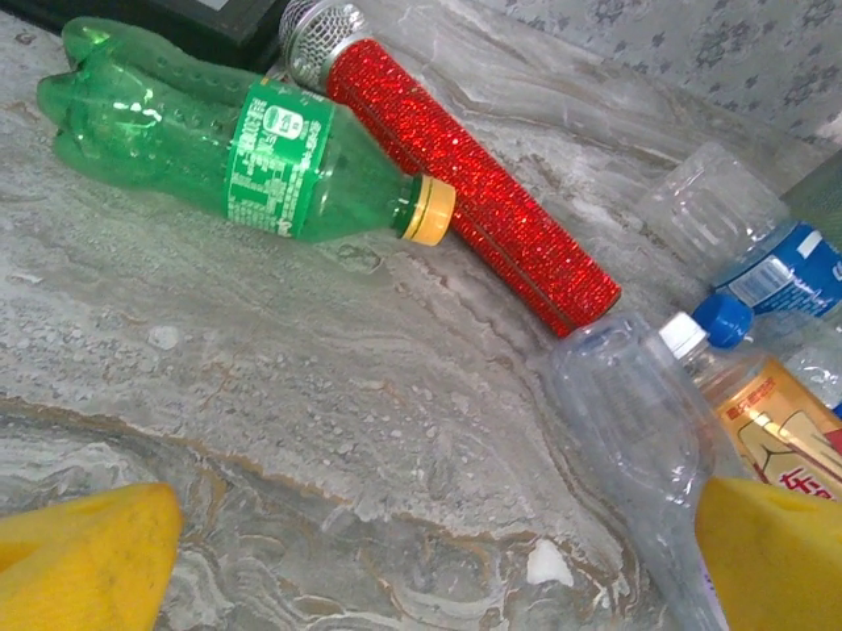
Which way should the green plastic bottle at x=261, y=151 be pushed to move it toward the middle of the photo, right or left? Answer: right
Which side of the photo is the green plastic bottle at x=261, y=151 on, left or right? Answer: left
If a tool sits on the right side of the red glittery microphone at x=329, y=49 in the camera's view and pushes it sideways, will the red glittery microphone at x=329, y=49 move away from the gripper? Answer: yes
